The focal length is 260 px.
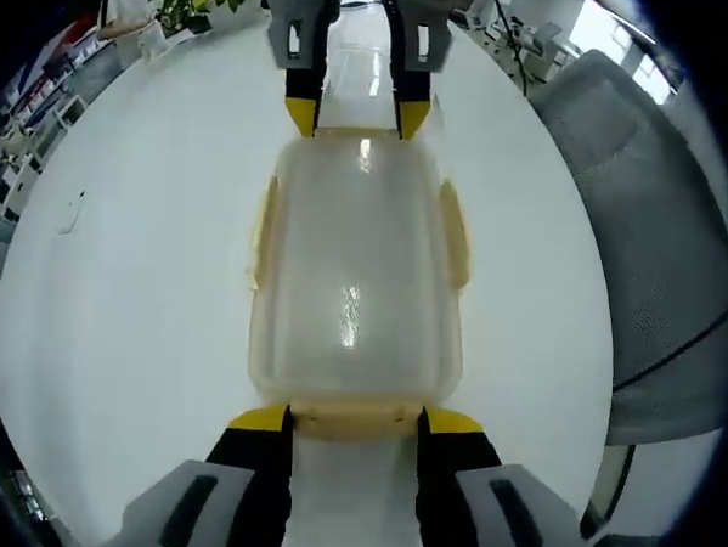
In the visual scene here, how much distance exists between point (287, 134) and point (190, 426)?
22.6 cm

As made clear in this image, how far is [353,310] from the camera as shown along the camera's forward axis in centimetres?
13.4

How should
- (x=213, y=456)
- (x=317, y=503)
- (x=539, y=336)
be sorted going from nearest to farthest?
(x=213, y=456) → (x=317, y=503) → (x=539, y=336)

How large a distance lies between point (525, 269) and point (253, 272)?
6.93 inches

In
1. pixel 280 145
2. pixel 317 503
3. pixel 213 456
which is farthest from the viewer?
pixel 280 145

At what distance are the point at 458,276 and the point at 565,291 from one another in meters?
0.10

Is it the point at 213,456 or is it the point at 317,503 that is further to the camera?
the point at 317,503

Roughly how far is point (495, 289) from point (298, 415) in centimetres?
13.2

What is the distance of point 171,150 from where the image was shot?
0.609 feet

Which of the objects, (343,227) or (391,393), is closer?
(391,393)

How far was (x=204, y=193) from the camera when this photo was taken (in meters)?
0.16

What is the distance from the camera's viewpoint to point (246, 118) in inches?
7.73

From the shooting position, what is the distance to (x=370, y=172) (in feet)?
0.55

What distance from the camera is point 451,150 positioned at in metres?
0.18

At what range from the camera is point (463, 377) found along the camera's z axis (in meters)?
0.13

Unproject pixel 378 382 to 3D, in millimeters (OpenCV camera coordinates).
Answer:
(8, 55, 122)

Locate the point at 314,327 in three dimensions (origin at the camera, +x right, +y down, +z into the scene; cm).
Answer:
(-2.6, 2.8, 13.0)

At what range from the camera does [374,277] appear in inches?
5.56

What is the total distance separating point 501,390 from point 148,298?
24.0cm

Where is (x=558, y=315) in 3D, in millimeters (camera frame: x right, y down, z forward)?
(138, 27, 141)

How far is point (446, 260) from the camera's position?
147 millimetres

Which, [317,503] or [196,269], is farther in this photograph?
[196,269]

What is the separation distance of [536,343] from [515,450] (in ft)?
0.23
